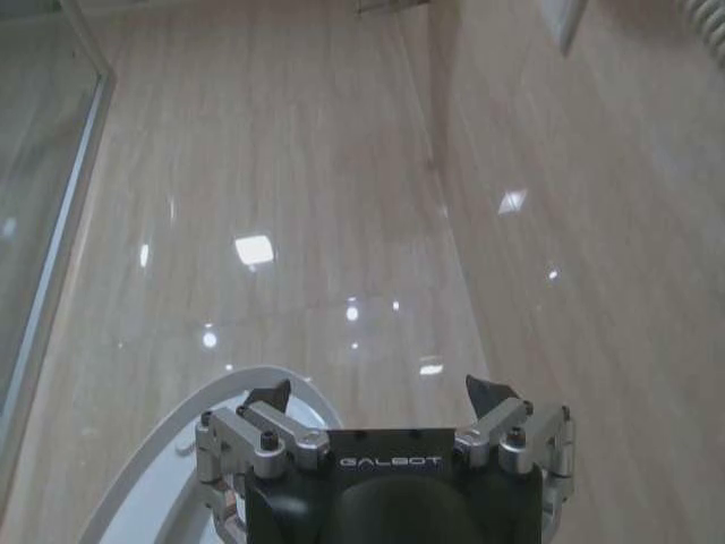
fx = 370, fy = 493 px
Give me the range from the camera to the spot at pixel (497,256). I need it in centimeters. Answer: about 70.8 cm
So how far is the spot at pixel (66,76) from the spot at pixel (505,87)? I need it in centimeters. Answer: about 138.2 cm
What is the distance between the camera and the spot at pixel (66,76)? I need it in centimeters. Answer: about 119.8 cm
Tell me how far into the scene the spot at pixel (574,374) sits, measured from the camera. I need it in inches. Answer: about 19.6 in
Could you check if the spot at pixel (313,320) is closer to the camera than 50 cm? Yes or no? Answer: no
